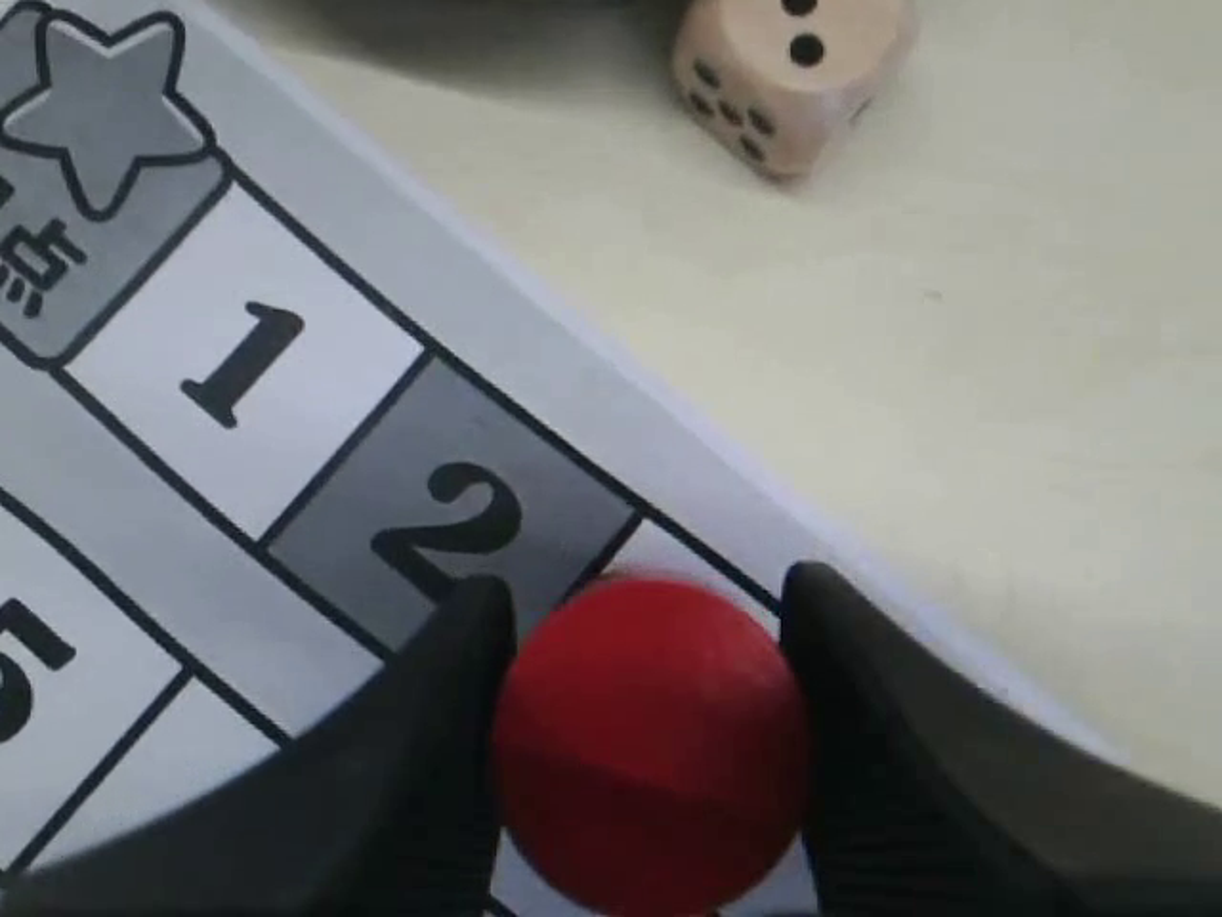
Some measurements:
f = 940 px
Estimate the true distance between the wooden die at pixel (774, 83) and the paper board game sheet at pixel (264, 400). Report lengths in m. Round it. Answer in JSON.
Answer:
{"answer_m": 0.10}
